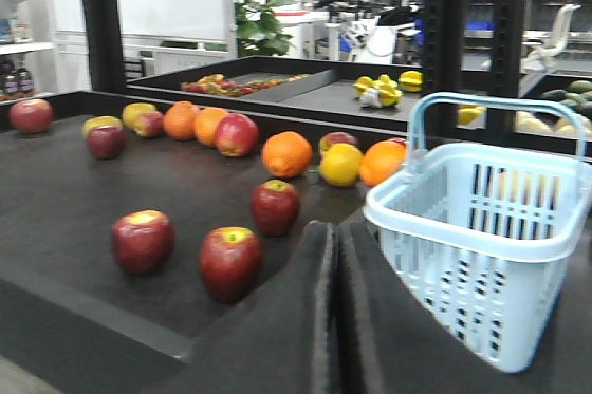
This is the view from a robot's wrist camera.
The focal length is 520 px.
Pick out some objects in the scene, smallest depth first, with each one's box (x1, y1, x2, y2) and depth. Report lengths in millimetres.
- red apple: [200, 227, 263, 303]; 601 mm
- red apple: [112, 210, 174, 274]; 667 mm
- red apple: [251, 180, 300, 237]; 762 mm
- orange fruit: [359, 140, 407, 187]; 927 mm
- orange fruit: [261, 131, 313, 179]; 1005 mm
- red apple: [318, 131, 359, 156]; 1071 mm
- red apple: [215, 113, 260, 157]; 1137 mm
- red apple: [87, 125, 127, 160]; 1149 mm
- orange fruit: [193, 107, 228, 148]; 1217 mm
- orange fruit: [163, 100, 200, 140]; 1275 mm
- red apple: [133, 111, 164, 138]; 1304 mm
- red apple: [8, 98, 54, 134]; 1352 mm

